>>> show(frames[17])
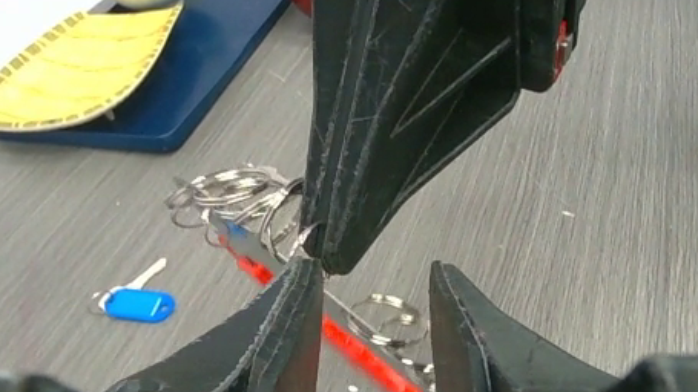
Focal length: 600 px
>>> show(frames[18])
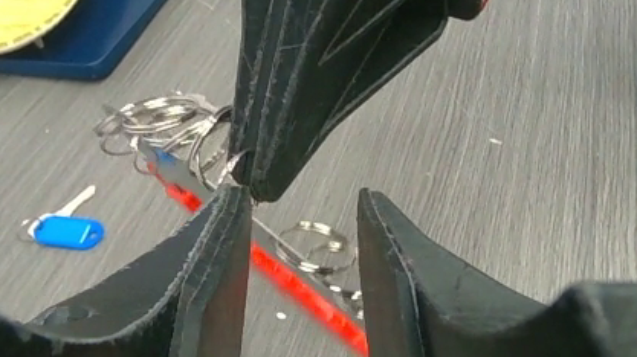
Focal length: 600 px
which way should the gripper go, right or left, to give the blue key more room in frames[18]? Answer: Right
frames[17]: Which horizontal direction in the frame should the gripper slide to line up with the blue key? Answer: Left
